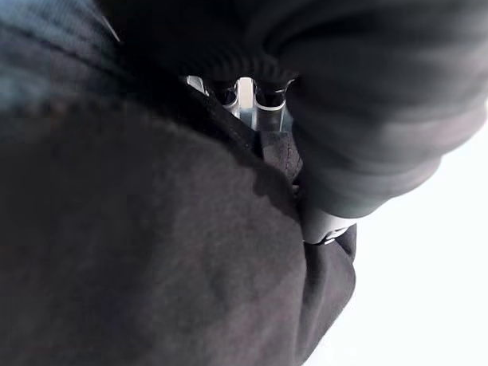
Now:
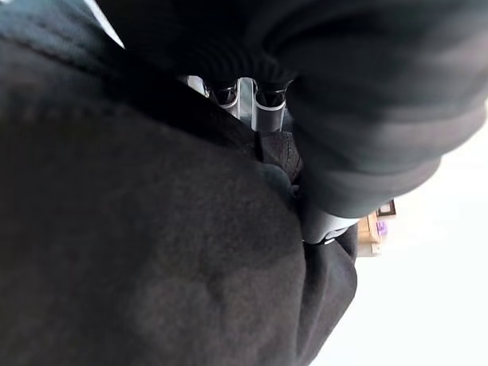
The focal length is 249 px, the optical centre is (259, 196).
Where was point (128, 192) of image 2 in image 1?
moved
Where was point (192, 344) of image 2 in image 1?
moved
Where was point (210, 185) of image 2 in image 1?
moved
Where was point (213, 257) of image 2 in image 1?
moved
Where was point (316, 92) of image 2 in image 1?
on the gripper
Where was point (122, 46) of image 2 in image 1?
moved
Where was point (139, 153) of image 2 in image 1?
moved
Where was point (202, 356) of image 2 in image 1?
moved
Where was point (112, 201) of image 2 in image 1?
moved
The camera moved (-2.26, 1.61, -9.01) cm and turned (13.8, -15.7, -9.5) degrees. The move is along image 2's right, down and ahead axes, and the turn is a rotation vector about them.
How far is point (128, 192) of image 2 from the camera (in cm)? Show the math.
Same point in image 1: it moved, so can't triangulate
Depth by eye ≈ 7.9 cm
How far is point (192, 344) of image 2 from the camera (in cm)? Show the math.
Same point in image 1: it moved, so can't triangulate
Depth by eye ≈ 7.6 cm
